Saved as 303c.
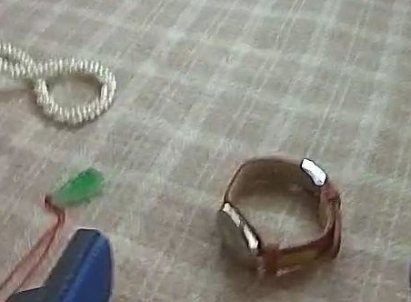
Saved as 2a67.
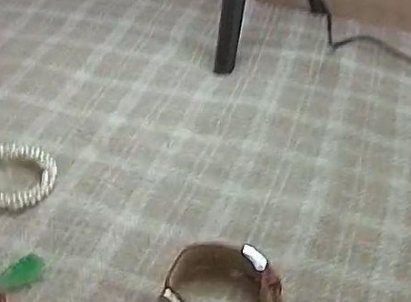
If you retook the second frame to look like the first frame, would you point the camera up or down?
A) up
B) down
B
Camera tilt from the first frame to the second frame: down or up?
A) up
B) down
A
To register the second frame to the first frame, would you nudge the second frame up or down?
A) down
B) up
B
